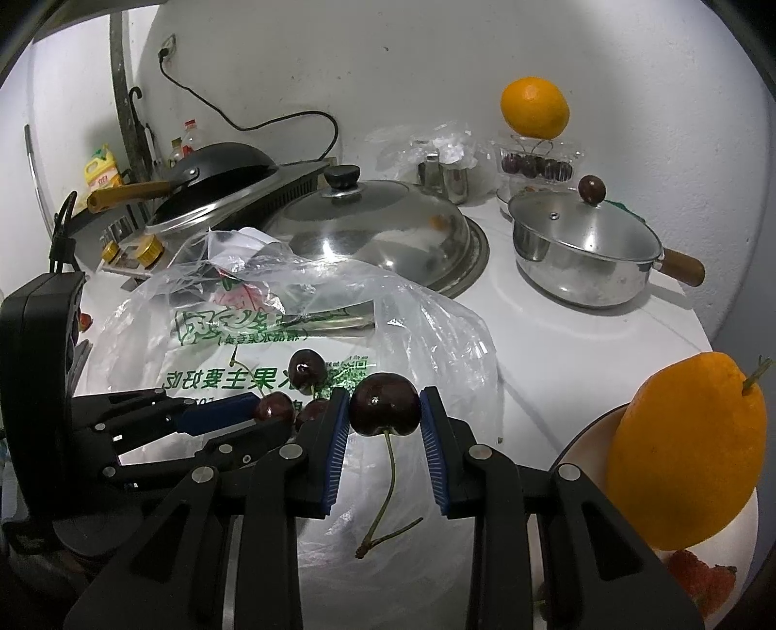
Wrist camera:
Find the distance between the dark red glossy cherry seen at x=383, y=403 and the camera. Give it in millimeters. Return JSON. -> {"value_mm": 111}
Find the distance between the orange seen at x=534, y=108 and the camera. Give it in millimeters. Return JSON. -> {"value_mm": 262}
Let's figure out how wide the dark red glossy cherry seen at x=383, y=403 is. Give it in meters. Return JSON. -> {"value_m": 0.03}
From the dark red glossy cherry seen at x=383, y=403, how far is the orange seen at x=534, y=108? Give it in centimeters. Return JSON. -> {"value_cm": 37}
